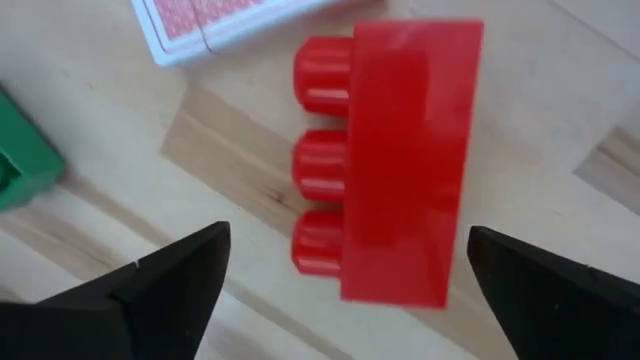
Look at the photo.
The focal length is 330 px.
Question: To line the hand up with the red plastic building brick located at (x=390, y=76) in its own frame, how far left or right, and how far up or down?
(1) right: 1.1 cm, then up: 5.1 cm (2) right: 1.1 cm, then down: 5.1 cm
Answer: (1)

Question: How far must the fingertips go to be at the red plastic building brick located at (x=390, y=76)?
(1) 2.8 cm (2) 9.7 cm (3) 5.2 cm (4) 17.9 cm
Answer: (3)

